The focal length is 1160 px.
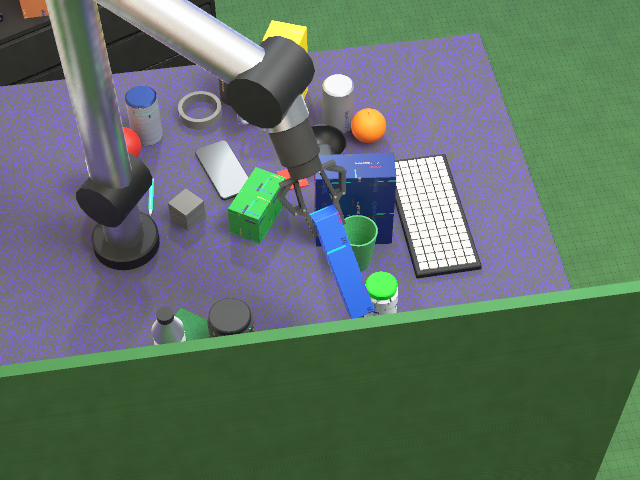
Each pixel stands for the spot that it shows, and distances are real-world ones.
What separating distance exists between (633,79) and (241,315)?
2252mm

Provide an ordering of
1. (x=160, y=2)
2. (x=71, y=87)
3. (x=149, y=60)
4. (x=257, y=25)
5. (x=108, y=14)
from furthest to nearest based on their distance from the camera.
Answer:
(x=257, y=25)
(x=149, y=60)
(x=108, y=14)
(x=71, y=87)
(x=160, y=2)

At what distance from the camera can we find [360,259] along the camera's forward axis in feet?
7.29

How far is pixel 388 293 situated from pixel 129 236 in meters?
0.52

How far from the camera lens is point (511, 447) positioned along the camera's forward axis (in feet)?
6.93

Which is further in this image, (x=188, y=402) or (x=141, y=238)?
(x=141, y=238)

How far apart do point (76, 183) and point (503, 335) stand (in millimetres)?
1033

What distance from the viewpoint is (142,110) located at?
2.38 meters

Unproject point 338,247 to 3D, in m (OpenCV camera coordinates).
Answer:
(0.031, 0.013, 1.929)

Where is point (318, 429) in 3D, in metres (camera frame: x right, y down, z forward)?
(-0.003, 0.318, 1.945)

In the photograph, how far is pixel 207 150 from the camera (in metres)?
2.45

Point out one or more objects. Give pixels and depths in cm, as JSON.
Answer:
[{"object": "box", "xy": [256, 206], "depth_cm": 226.8}]

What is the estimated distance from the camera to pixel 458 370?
186.5 cm

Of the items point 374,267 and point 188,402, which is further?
point 374,267

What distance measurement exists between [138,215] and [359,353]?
644mm

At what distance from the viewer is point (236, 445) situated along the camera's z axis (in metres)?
1.94

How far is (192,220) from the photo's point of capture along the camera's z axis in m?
2.32

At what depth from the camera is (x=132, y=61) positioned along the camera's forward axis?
321.4cm
